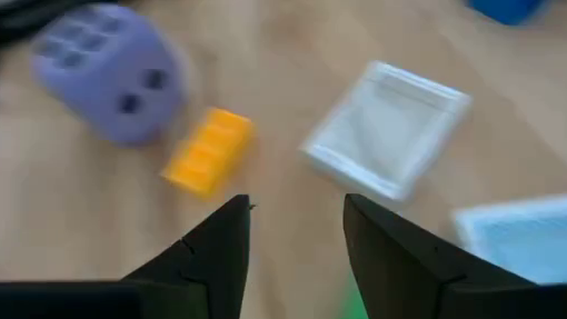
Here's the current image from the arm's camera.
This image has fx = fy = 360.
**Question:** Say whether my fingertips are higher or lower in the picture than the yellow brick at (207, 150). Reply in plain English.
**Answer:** The fingertips are lower in the picture.

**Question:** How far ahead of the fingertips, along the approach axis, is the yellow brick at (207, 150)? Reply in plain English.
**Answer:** The forward distance from the fingertips along the gripper's pointing direction to the yellow brick at (207, 150) is 13.7cm.

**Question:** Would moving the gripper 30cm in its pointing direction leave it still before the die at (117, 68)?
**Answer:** no

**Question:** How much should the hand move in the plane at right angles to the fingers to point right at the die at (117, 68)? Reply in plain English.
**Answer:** Pointing the fingers straight at the die at (117, 68) calls for a shift of 10.8cm left and 2.0cm up.

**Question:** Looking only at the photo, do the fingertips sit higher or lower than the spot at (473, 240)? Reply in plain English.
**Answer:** The fingertips are higher in the photo.

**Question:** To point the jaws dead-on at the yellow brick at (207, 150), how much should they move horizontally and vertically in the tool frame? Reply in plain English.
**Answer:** The alignment correction needed for the yellow brick at (207, 150) in the end effector's frame is 4.8cm left and 3.4cm down.

